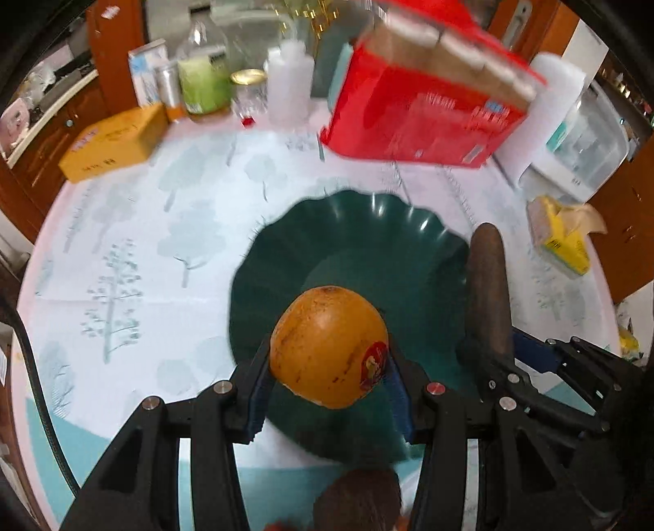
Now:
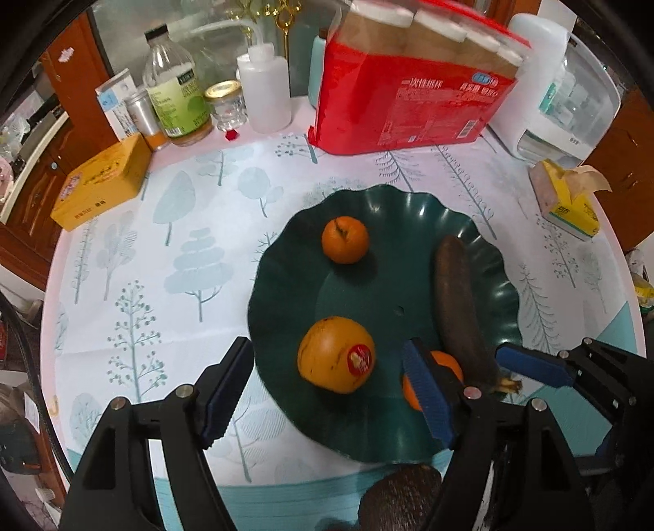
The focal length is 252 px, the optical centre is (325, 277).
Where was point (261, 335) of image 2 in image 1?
[241, 309]
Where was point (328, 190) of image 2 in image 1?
[330, 187]
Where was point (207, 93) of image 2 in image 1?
[233, 77]
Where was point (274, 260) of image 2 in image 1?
[268, 241]
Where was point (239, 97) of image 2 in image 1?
[262, 87]
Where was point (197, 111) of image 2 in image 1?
[220, 92]
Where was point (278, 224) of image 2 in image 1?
[276, 209]
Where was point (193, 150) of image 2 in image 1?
[209, 129]
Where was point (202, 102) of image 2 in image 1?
[226, 84]
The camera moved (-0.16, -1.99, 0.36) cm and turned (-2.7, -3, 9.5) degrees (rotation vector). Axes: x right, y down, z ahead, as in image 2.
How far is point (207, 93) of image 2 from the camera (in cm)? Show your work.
Match in image 1: (233, 77)
Lens distortion: too large to triangulate
Depth by eye ~ 25.2 cm
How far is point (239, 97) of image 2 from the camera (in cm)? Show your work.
Match in image 1: (262, 87)
Lens distortion: too large to triangulate
Depth by eye ~ 26.2 cm
